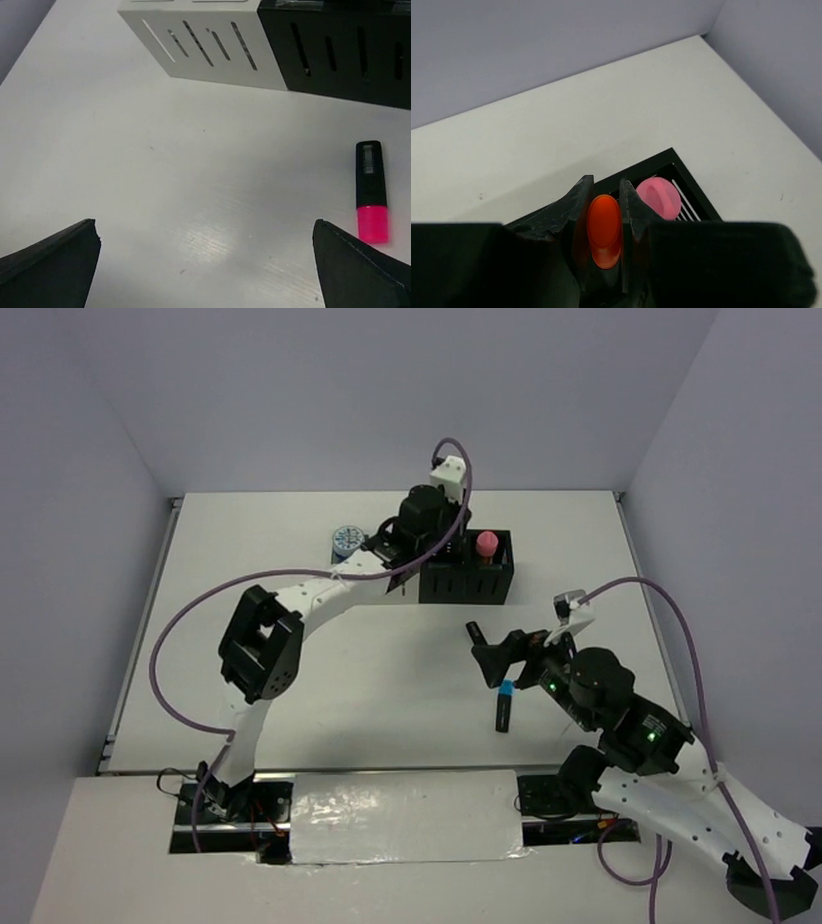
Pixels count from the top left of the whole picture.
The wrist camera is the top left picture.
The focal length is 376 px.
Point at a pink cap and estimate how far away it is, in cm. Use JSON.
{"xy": [373, 225], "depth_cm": 33.7}
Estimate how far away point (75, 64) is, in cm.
65.4
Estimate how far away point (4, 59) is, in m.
0.771
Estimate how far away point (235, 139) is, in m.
0.454
